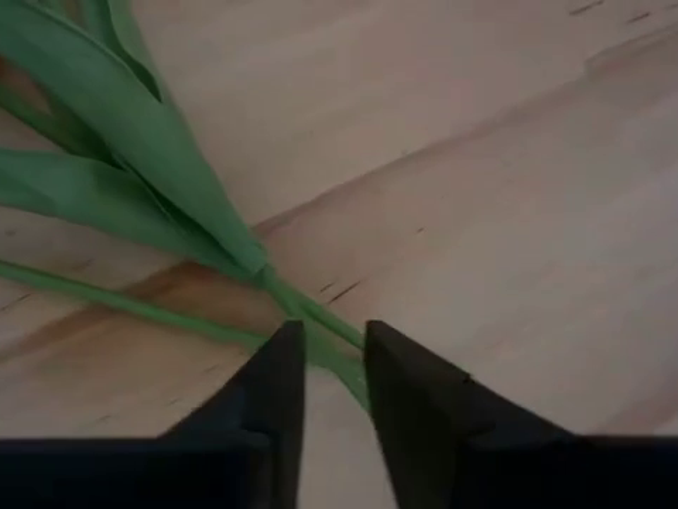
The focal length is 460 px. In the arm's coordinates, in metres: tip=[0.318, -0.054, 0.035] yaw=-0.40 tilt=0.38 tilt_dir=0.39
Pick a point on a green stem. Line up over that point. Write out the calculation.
Green stem: pixel (40, 280)
Going straight down, the gripper lands at: (294, 308)
Gap right in the picture ≈ -0.074 m
Gap up in the picture ≈ 0.011 m
Picture right, in the arm's axes = (cos(yaw), sin(yaw)) = (cos(-0.40), sin(-0.40)) = (0.921, -0.389)
Picture up, in the arm's axes = (-sin(yaw), cos(yaw)) = (0.389, 0.921)
Move = gap right * picture right + gap up * picture up = -0.074 * (0.921, -0.389) + 0.011 * (0.389, 0.921) = (-0.064, 0.039) m
New position = tip + move = (0.318, -0.054) + (-0.064, 0.039) = (0.254, -0.015) m
Distance to move = sqrt((-0.064)^2 + 0.039^2) = 0.075 m
Lined up to begin with (within 0.02 m)? 0.075 >= 0.02, so no
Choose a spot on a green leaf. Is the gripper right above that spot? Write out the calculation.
Green leaf: pixel (89, 78)
Going straight down, the gripper lands at: (294, 308)
Gap right in the picture ≈ -0.055 m
Gap up in the picture ≈ 0.061 m
Picture right, in the arm's axes = (cos(yaw), sin(yaw)) = (cos(-0.40), sin(-0.40)) = (0.921, -0.389)
Picture up, in the arm's axes = (-sin(yaw), cos(yaw)) = (0.389, 0.921)
Move = gap right * picture right + gap up * picture up = -0.055 * (0.921, -0.389) + 0.061 * (0.389, 0.921) = (-0.027, 0.078) m
New position = tip + move = (0.318, -0.054) + (-0.027, 0.078) = (0.291, 0.024) m
Distance to move = sqrt((-0.027)^2 + 0.078^2) = 0.083 m
Lined up (within 0.02 m)? 0.083 >= 0.02, so no
